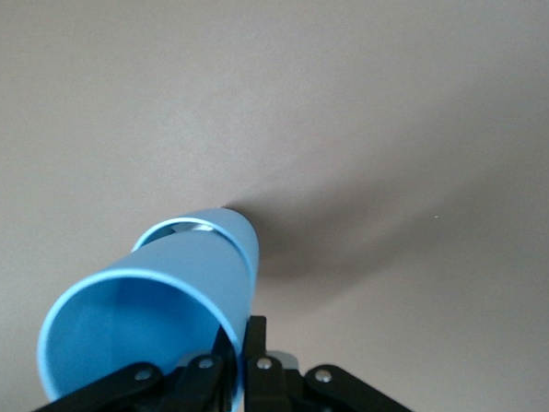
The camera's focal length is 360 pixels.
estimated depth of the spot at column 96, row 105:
32 centimetres.
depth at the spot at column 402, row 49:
28 centimetres.
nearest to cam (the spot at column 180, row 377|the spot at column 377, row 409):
The spot at column 377, row 409.
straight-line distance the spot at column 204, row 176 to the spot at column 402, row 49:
19 centimetres.
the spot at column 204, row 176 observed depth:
32 centimetres.
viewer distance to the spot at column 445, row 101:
28 centimetres.
